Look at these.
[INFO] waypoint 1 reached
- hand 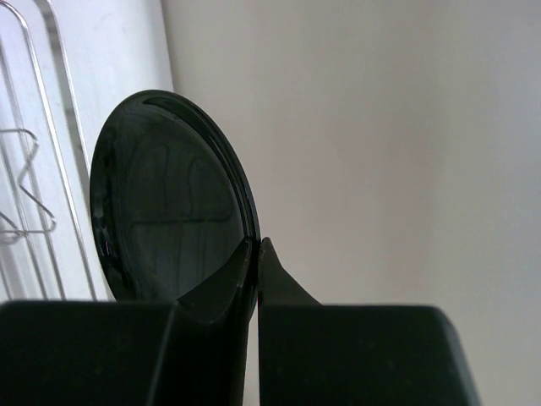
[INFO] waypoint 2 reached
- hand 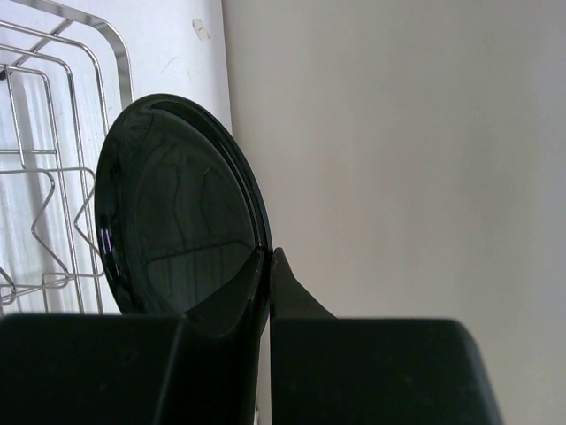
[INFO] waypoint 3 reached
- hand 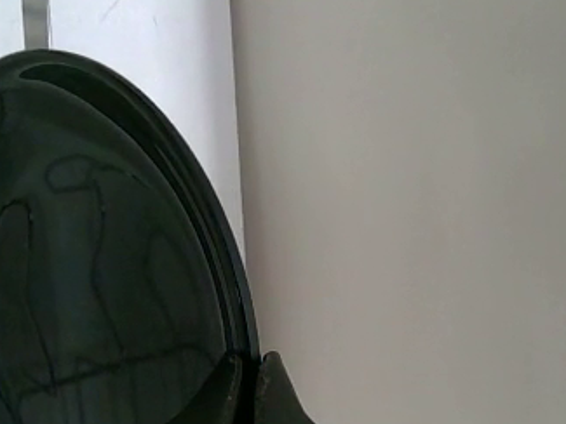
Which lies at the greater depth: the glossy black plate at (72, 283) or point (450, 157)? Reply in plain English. Farther: point (450, 157)
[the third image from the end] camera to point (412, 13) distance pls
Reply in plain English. Its depth is about 37.0 cm.
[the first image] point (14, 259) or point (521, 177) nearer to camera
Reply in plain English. point (14, 259)
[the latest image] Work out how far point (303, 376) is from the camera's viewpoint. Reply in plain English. It's 50.9 cm away.
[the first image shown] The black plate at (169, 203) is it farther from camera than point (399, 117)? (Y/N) N
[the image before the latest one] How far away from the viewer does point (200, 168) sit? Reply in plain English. About 16.4 cm.
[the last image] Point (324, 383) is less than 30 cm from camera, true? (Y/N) N
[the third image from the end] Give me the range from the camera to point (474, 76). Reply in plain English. The depth is 36.4 cm.
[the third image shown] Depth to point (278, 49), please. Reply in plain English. Approximately 51.2 cm.
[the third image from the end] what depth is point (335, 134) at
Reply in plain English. It's about 44.5 cm away.
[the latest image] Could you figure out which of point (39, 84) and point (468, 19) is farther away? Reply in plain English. That would be point (468, 19).
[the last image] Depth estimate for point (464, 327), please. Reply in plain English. 44.0 cm or so.
